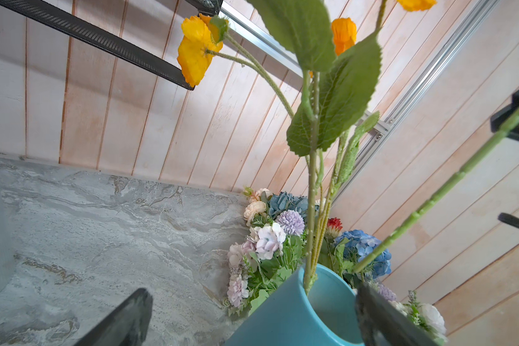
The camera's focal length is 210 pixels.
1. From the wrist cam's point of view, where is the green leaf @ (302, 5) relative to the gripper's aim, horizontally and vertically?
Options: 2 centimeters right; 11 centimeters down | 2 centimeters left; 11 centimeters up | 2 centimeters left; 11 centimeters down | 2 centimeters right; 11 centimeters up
2 centimeters right; 11 centimeters up
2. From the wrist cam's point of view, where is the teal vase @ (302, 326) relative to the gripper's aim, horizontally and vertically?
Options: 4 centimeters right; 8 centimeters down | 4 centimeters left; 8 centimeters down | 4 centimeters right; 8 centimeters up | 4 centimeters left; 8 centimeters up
4 centimeters right; 8 centimeters down
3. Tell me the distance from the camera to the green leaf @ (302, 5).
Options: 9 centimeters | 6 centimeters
9 centimeters
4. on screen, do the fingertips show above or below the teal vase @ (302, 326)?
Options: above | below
above
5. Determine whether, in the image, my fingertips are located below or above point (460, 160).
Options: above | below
below
